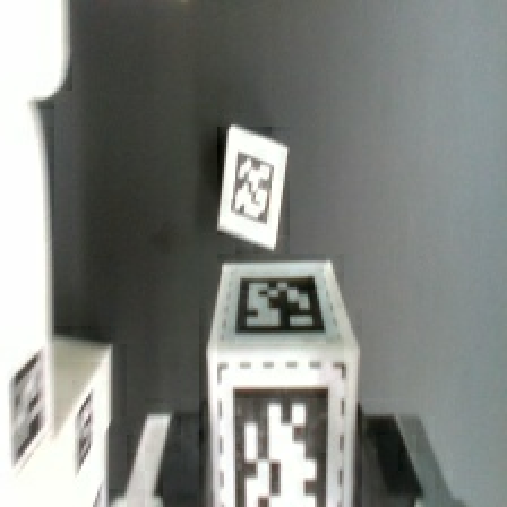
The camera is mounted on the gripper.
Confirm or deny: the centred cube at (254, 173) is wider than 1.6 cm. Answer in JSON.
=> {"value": true}
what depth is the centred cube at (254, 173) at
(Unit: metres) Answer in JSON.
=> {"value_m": 0.187}
